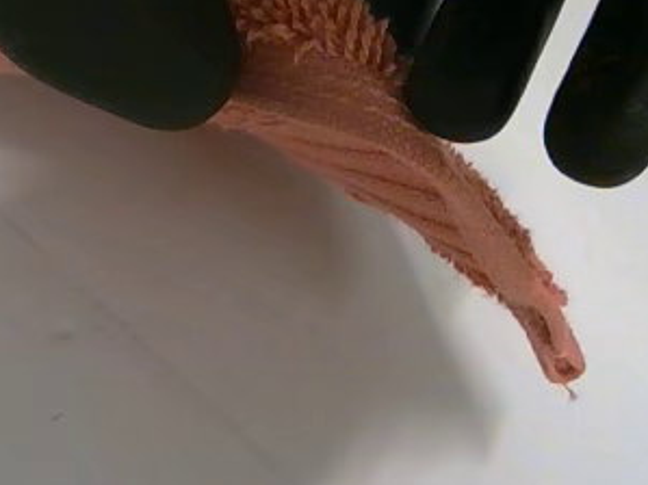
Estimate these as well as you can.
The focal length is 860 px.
The depth of point (449, 470) is 7.0 inches.
Point (228, 384) sits 6.4 inches from the camera.
The camera sees point (83, 330) at a depth of 6.0 inches.
From the camera's viewpoint, the farther of point (415, 455) and point (508, 325) is point (508, 325).
